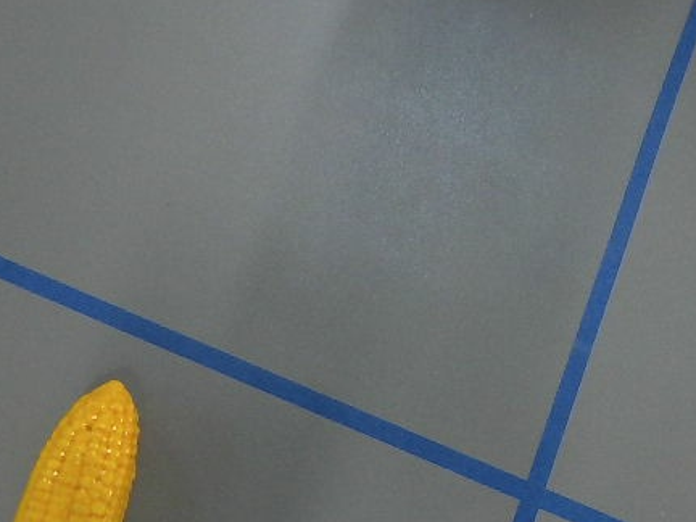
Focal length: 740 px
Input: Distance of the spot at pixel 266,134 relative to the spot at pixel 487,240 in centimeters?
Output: 12 cm
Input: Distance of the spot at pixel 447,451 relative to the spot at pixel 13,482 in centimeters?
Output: 20 cm
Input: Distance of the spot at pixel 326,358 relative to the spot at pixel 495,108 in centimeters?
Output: 16 cm
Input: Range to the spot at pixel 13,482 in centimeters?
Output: 34 cm
